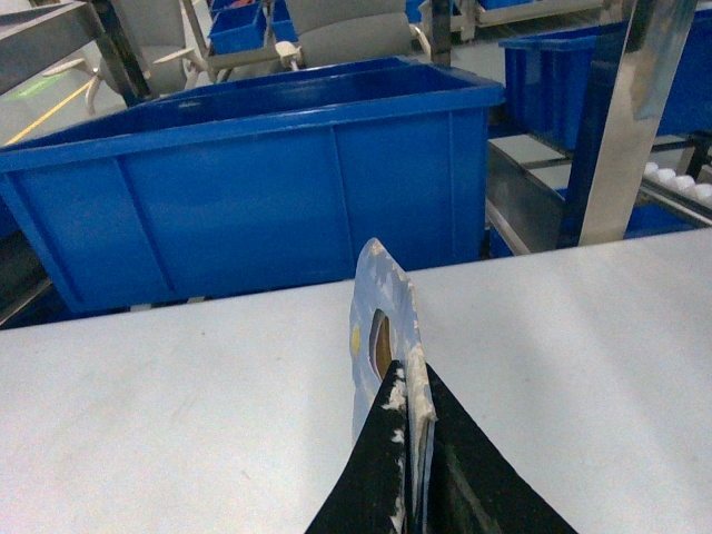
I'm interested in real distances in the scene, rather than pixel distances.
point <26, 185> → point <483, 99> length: 0.407 metres
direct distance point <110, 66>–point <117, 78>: 0.032 metres
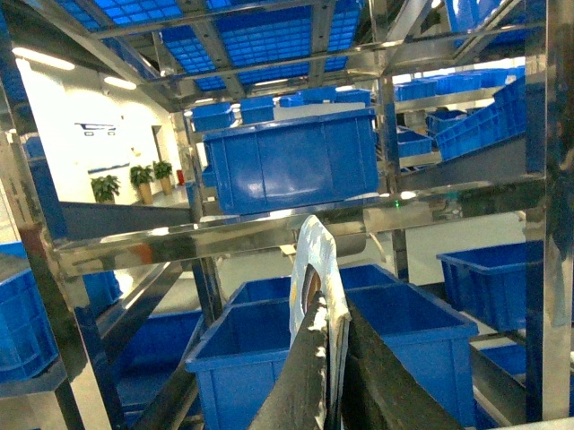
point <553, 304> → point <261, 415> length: 0.530 metres
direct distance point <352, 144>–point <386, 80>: 0.490 metres
